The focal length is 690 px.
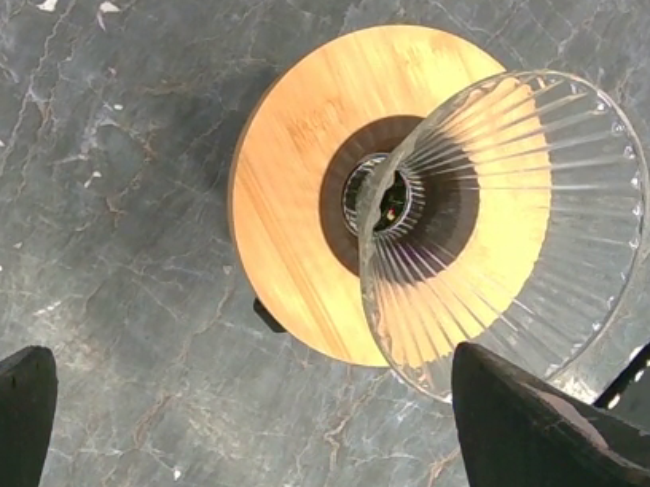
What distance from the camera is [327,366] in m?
0.35

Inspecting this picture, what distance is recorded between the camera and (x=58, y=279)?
30.4 centimetres

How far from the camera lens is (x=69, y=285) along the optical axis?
0.31 metres

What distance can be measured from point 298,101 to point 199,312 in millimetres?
136

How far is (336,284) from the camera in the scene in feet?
0.80

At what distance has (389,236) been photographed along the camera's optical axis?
258 mm

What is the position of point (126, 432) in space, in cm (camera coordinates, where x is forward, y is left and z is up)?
(32.4, 9.7, -9.2)

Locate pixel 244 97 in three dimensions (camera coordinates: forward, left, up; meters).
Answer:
(0.319, 0.038, 0.067)

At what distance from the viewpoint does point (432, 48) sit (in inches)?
9.51

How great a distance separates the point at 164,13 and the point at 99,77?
40mm

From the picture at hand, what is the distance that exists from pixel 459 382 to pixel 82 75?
8.92 inches

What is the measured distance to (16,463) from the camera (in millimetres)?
117

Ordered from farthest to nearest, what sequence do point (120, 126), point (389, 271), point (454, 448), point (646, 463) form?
point (454, 448)
point (120, 126)
point (389, 271)
point (646, 463)

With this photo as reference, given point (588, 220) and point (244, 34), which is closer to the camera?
point (588, 220)

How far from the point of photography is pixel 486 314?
0.26m

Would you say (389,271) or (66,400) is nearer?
(389,271)

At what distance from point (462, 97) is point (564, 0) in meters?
0.21

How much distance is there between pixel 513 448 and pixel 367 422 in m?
0.26

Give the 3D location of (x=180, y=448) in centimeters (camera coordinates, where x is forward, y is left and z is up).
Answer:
(33.3, 7.2, -10.2)

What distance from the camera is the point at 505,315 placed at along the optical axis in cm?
25.9

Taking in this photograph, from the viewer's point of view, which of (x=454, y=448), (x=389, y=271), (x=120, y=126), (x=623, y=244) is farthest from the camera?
(x=454, y=448)

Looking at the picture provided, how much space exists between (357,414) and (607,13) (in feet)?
0.80

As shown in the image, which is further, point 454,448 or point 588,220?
point 454,448
